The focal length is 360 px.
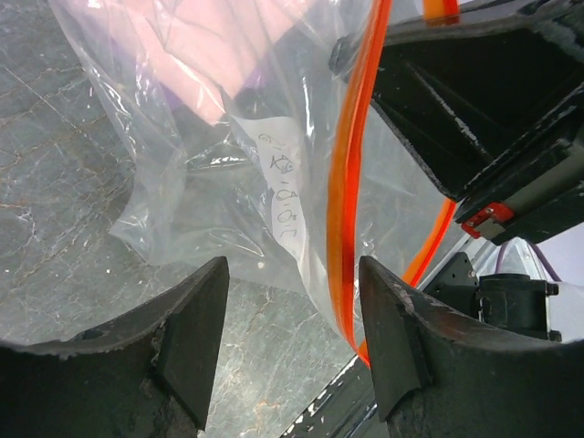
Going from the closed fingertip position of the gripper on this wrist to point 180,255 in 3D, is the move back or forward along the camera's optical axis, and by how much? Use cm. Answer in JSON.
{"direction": "forward", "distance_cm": 16.2}

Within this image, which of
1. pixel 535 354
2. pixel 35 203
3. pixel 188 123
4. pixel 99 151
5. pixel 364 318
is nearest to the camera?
pixel 535 354

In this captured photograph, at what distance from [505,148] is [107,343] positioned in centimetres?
12.4

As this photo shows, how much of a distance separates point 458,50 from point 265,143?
0.26 meters

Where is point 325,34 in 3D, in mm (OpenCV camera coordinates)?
(33, -222, 426)

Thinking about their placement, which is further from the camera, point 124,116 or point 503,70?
point 124,116

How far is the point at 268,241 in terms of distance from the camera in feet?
1.17

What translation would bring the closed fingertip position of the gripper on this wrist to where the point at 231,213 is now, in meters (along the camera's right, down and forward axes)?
(-0.061, -0.024, 0.190)

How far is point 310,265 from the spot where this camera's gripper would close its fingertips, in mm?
233

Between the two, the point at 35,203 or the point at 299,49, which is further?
the point at 299,49

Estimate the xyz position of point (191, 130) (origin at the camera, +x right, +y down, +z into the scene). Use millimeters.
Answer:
(-97, -80, 324)

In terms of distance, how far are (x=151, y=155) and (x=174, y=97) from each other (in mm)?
58

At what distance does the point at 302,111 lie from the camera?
1.295 ft

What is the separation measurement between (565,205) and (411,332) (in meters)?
0.06

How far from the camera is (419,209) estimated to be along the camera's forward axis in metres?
0.50

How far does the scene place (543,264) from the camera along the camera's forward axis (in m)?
0.67

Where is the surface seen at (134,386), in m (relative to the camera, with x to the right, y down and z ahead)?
(-0.029, 0.030, 0.063)

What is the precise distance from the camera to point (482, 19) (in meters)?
0.10

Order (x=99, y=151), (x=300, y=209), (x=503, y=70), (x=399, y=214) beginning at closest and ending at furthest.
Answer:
(x=503, y=70)
(x=99, y=151)
(x=300, y=209)
(x=399, y=214)

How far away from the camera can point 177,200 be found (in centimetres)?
31.5

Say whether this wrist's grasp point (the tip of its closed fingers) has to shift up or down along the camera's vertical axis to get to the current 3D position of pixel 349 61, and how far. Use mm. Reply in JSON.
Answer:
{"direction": "up", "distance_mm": 81}

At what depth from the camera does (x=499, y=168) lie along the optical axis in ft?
0.38

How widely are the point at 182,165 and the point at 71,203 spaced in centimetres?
9.2

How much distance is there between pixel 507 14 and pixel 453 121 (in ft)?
0.12

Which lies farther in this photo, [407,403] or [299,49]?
[299,49]

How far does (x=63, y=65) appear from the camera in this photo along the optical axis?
0.919 feet

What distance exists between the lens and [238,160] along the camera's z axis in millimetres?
343
